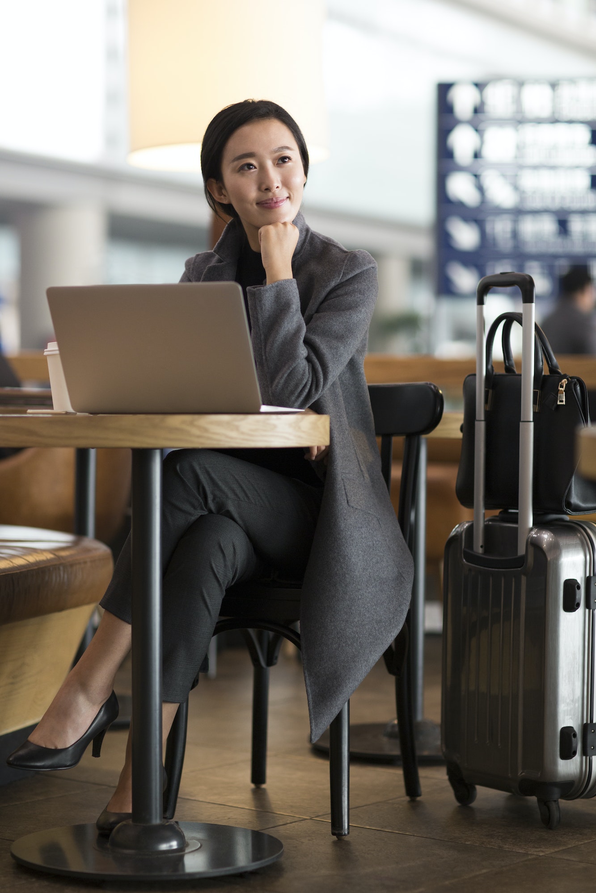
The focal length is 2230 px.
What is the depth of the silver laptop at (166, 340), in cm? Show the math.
Edge pixels: (60, 353), (252, 349)
True size ≈ 29.1 cm
Apparent size = √((252 − 60)² + (353 − 349)²) = 192 px
Distance from the camera = focal length × true size ÷ apparent size = 2230 × 29.1 ÷ 192 = 338.0 cm
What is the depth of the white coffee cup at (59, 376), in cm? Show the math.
Edge pixels: (47, 343), (64, 412)
True size ≈ 11.4 cm
Apparent size = √((64 − 47)² + (412 − 343)²) = 71 px
Distance from the camera = focal length × true size ÷ apparent size = 2230 × 11.4 ÷ 71 = 358.1 cm
